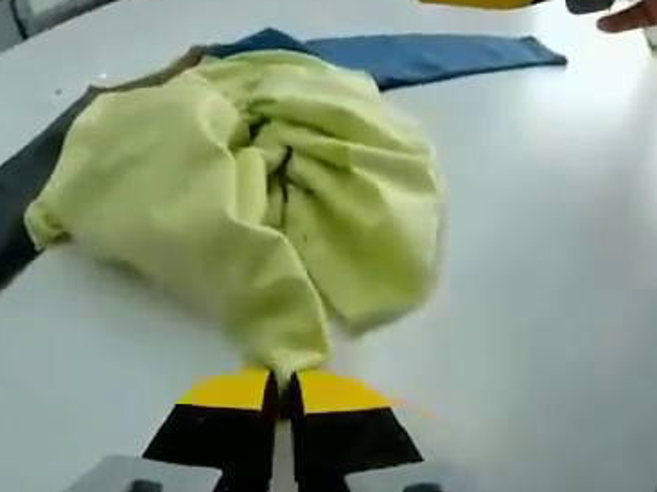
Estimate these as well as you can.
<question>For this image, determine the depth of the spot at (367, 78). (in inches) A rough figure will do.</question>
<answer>The spot at (367, 78) sits about 11 in away.</answer>
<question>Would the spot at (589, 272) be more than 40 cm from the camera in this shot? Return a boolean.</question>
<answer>False</answer>
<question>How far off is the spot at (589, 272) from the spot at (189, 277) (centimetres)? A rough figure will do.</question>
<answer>I get 20 cm.</answer>
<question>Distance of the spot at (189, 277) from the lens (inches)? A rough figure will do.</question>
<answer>It's about 6 in away.</answer>
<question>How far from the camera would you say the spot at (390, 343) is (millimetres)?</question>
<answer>The camera is 154 mm from the spot at (390, 343).</answer>
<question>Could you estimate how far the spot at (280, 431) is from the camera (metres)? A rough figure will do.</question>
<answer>That's 0.13 m.</answer>
